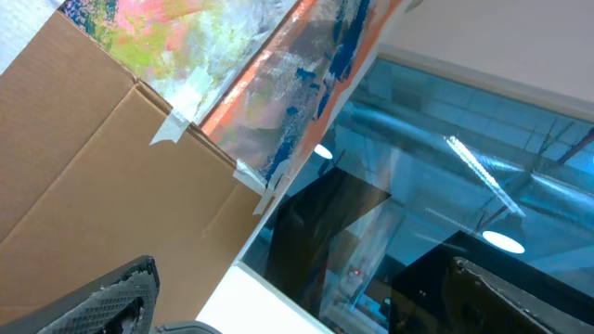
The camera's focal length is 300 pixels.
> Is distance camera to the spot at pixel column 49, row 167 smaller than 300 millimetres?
No.
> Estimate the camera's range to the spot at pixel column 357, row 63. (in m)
1.044 metres.
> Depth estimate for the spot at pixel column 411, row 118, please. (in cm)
102.5 centimetres.
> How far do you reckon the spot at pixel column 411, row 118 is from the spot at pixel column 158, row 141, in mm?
814 millimetres.
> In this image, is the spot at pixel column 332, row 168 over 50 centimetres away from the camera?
Yes.
